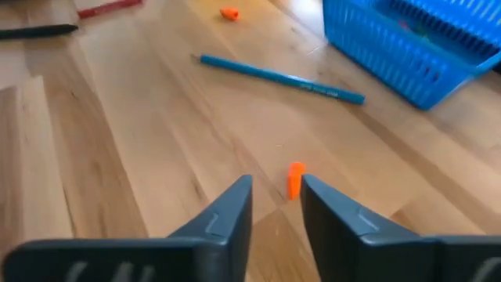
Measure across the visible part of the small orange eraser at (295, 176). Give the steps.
Real span ~ 2.7 cm
Endpoints: (289, 199), (299, 162)
Span in the image = sqrt((299 - 289)**2 + (199 - 162)**2) = 38 px
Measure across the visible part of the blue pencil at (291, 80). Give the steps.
Real span ~ 15.8 cm
Endpoints: (200, 56), (364, 100)
Span in the image = sqrt((364 - 200)**2 + (100 - 56)**2) = 170 px
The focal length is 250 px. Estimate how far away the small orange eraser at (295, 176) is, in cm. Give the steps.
Depth = focal length * real span / span in the image = 250 * 2.7 / 38 = 17.8 cm
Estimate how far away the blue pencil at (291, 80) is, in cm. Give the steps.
Depth = focal length * real span / span in the image = 250 * 15.8 / 170 = 23.2 cm
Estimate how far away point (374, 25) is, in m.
0.200
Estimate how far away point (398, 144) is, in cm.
18.9
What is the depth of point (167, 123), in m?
0.212
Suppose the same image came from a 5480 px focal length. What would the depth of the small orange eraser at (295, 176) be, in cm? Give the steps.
Depth = focal length * real span / span in the image = 5480 * 2.7 / 38 = 389.4 cm
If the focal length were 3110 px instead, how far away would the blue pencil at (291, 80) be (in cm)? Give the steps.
Depth = focal length * real span / span in the image = 3110 * 15.8 / 170 = 289.0 cm
